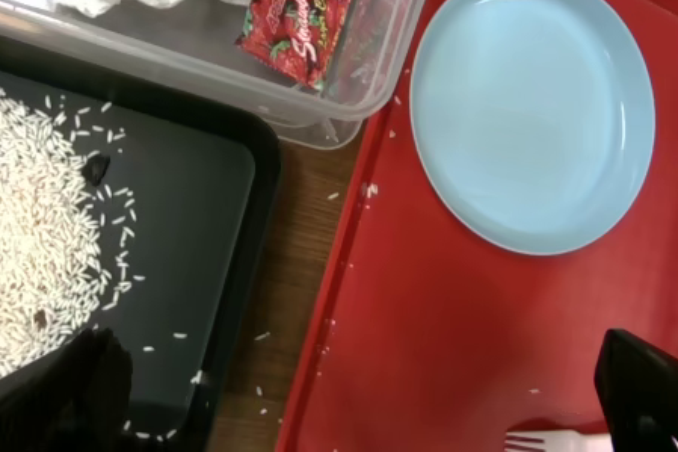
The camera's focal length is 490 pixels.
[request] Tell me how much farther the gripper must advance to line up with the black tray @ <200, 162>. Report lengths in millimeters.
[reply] 174 millimeters.
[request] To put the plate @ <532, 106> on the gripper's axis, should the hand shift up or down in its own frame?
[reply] Down.
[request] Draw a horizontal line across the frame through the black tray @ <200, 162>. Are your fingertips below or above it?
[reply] Below.
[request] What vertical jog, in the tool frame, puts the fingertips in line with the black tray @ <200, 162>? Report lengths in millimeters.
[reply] 36 millimeters down.
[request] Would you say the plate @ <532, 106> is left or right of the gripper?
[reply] Right.
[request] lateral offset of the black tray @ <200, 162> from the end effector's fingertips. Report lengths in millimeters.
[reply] 90 millimeters left.
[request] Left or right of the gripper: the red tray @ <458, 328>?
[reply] Right.
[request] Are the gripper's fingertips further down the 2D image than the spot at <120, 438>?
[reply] No.
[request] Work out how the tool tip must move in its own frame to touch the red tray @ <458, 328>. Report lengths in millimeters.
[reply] 60 millimeters right, 148 millimeters down, 167 millimeters forward.
